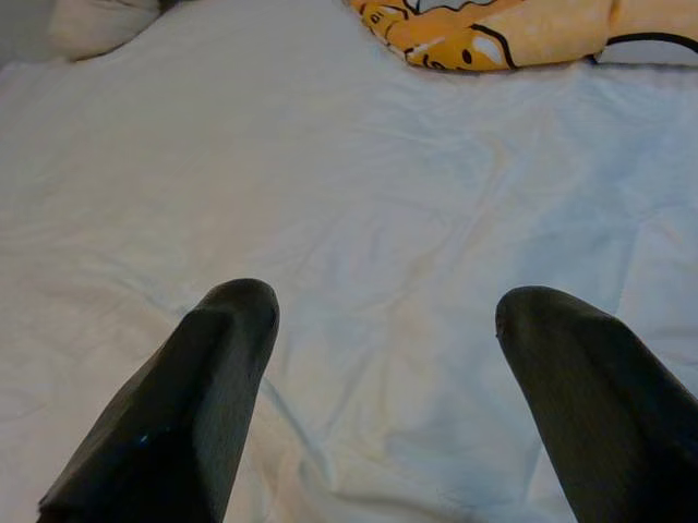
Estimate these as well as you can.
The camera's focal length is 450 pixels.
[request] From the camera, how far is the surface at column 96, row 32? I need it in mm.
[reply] Looking through the camera, the surface at column 96, row 32 is about 895 mm away.
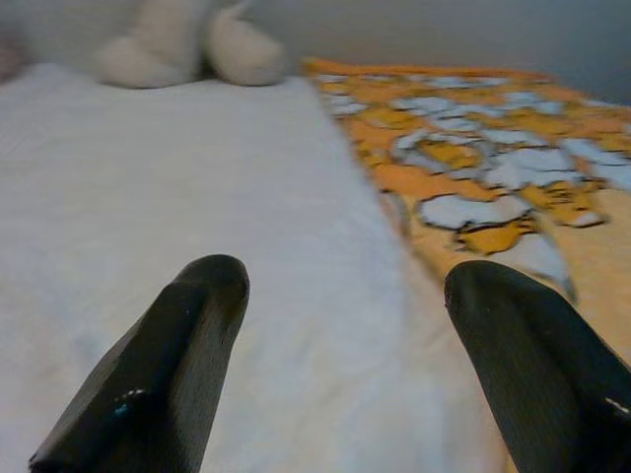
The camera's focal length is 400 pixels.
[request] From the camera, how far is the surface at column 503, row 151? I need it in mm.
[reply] Looking through the camera, the surface at column 503, row 151 is about 677 mm away.
